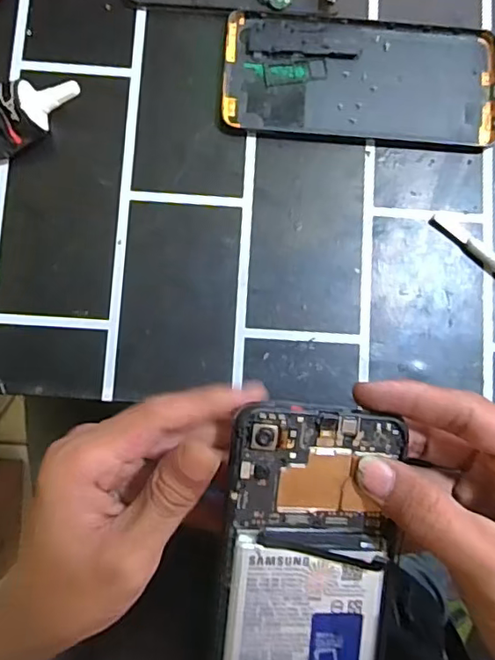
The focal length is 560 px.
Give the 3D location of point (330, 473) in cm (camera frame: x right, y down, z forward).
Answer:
(3.3, 5.8, 22.8)

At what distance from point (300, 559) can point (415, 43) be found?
11.67 inches

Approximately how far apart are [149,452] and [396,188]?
0.688 feet

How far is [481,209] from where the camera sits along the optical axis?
0.329 metres

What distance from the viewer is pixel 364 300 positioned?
1.051ft

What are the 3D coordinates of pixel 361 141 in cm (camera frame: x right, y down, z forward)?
(6.7, -11.2, 32.9)

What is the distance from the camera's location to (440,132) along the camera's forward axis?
331 mm

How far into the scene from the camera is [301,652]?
0.231 m

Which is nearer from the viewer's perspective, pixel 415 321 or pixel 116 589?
pixel 116 589

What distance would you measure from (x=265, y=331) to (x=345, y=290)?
2.02 inches

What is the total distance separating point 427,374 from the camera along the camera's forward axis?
315mm

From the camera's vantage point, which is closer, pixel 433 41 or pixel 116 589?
pixel 116 589

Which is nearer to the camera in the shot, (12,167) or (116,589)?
(116,589)

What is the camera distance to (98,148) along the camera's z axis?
317 millimetres

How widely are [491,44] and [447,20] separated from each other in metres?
0.031

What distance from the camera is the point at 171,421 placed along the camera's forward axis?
0.222 metres

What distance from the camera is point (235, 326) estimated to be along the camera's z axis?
1.025 feet

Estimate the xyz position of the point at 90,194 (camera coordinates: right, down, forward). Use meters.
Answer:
(-0.089, -0.077, 0.313)

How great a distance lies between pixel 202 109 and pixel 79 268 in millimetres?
118

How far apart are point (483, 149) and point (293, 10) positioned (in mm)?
141

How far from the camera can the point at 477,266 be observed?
12.77 inches
